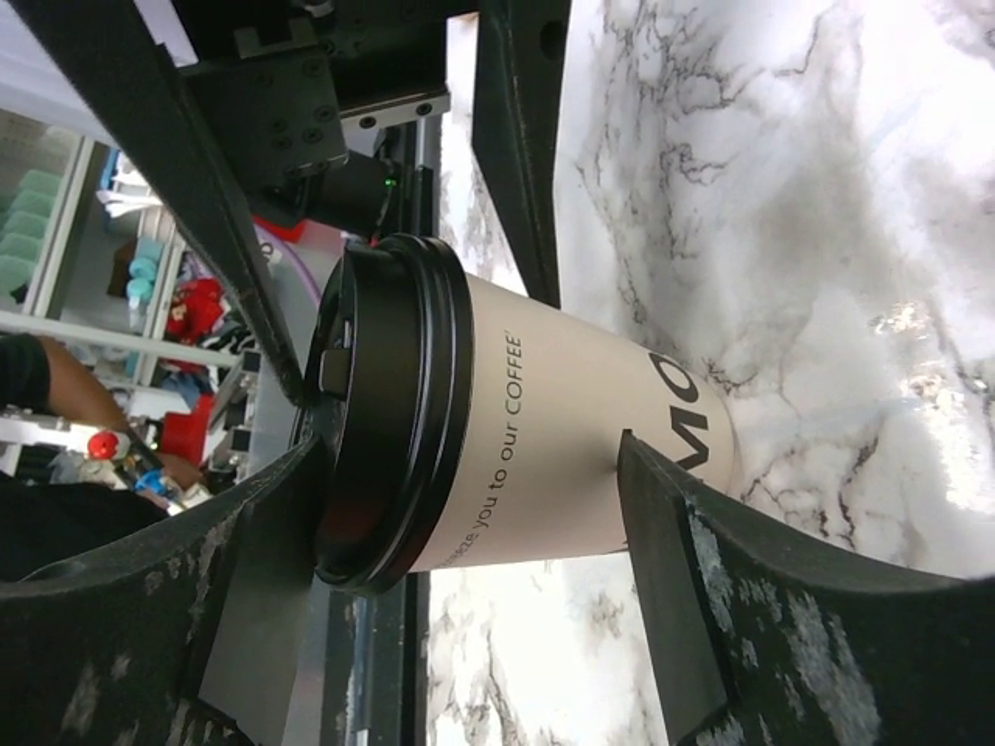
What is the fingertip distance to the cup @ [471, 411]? roughly 2.1 centimetres
